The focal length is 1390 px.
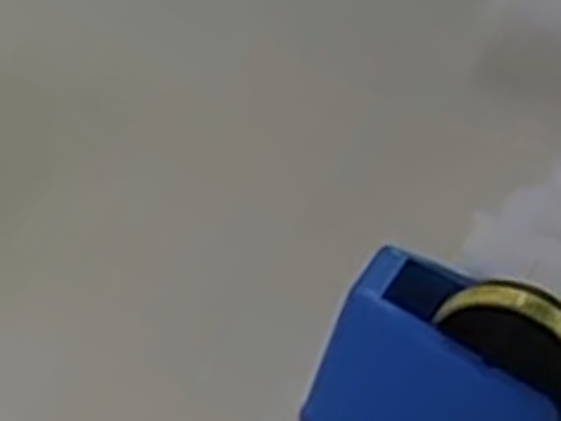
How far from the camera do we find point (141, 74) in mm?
1248

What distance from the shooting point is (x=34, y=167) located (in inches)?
40.91

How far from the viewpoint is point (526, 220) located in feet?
2.55

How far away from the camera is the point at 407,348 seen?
0.71 metres

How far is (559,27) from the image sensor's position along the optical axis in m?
1.06

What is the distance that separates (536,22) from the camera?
1.06 meters

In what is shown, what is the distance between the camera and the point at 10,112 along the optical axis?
40.65 inches

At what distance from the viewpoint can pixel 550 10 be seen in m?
1.06
